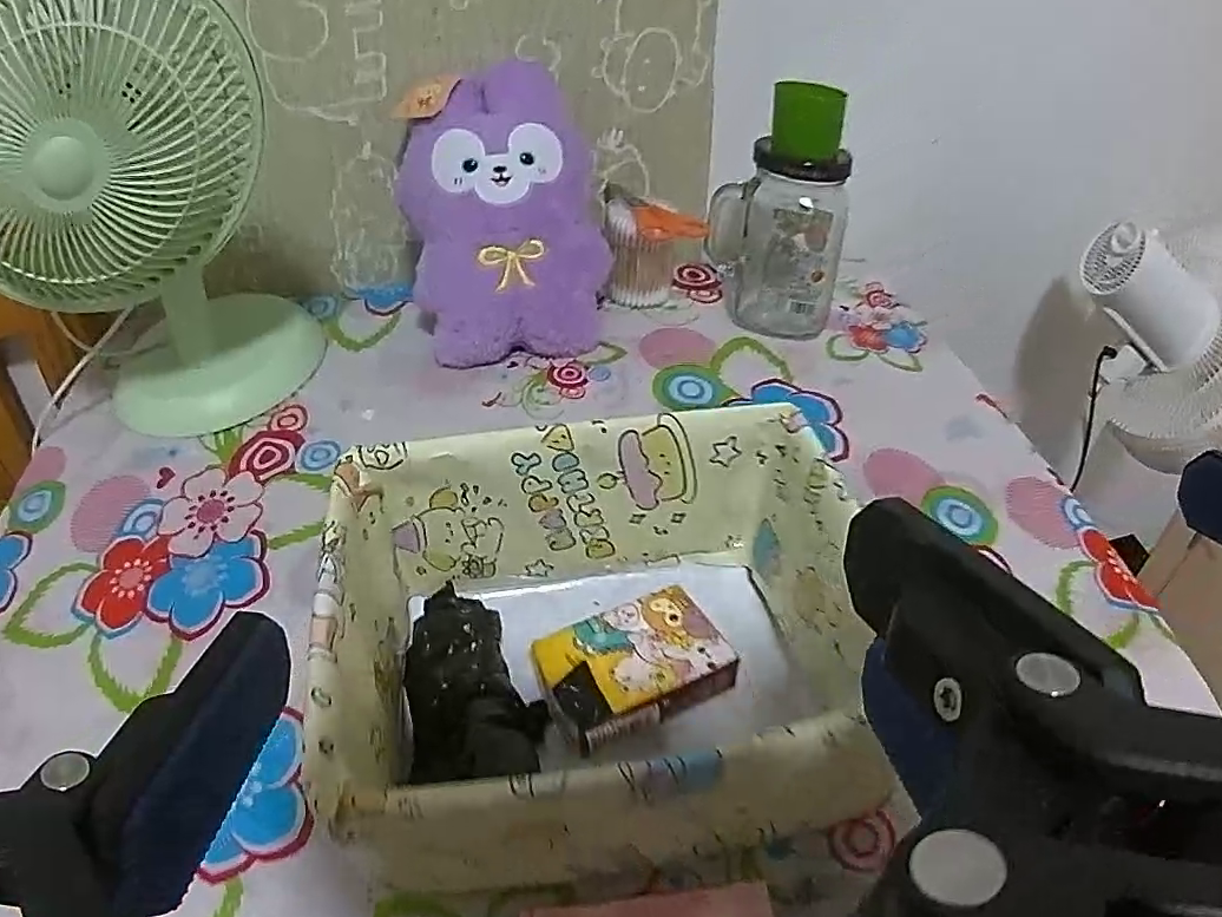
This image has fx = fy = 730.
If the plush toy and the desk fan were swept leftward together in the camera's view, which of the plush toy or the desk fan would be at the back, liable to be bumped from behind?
the plush toy
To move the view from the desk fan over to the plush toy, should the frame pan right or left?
right
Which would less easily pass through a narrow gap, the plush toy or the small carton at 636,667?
the plush toy
